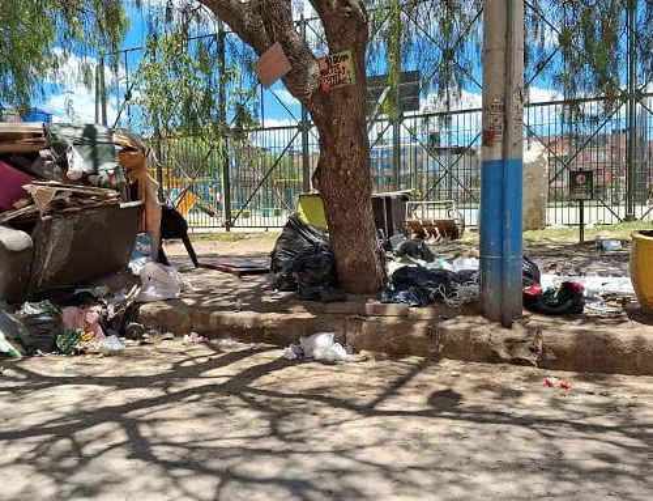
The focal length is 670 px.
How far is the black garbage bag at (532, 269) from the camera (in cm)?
650.4
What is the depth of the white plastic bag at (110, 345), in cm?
626.6
